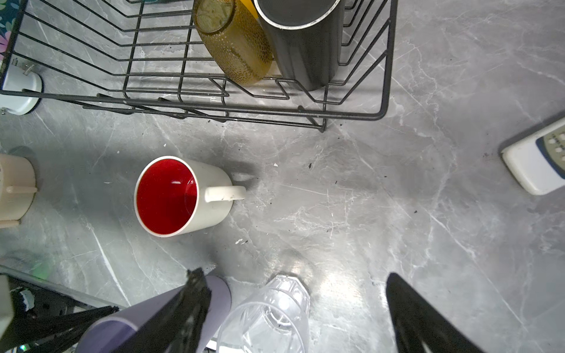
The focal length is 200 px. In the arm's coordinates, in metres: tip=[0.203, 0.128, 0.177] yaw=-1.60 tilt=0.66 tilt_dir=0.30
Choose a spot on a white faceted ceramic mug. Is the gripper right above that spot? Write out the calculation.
White faceted ceramic mug: at (185, 194)
Spot straight below the gripper: (325, 231)
Error right in the image ≈ -0.201 m
Error up in the image ≈ 0.047 m
Image right, in the arm's axes = (cos(yaw), sin(yaw)) = (cos(-1.60), sin(-1.60)) = (-0.029, -1.000)
Image up, in the arm's axes = (-sin(yaw), cos(yaw)) = (1.000, -0.029)
Move = error right * image right + error up * image up = -0.201 * (-0.029, -1.000) + 0.047 * (1.000, -0.029) = (0.053, 0.200) m
New position = tip + move = (0.203, 0.128) + (0.053, 0.200) = (0.256, 0.328) m
Distance to move = sqrt(0.053^2 + 0.200^2) = 0.207 m
Lined up (within 0.02 m)? 0.207 >= 0.02, so no
